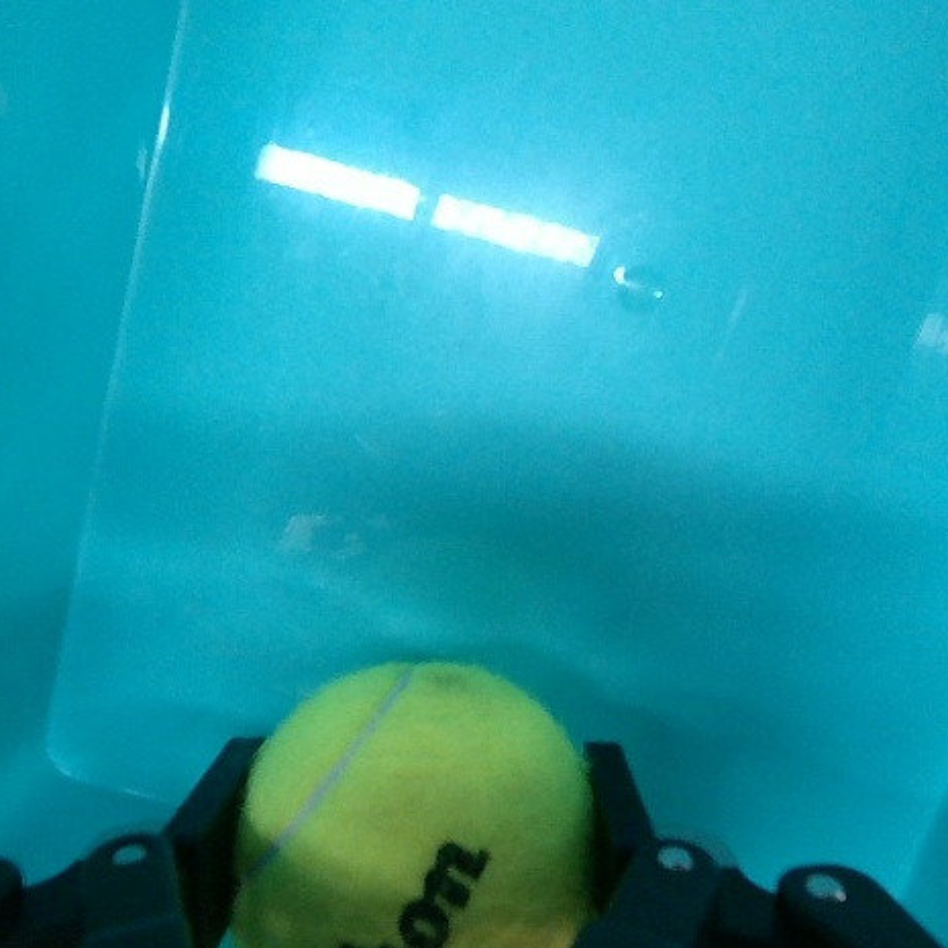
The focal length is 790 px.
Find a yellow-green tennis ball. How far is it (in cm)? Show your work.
Location: (420, 814)
Opposite edges: (241, 820), (592, 820)
Apparent size = 592 − 241 = 351 px
Physical size ≈ 6.0 cm
Distance from the camera = focal length × physical size ÷ apparent size = 790 × 6.0 ÷ 351 = 13.5 cm
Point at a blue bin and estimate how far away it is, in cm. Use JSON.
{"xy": [643, 357], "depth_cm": 17.6}
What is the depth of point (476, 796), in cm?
13.1
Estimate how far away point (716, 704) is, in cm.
19.0
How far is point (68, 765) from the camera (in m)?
0.19
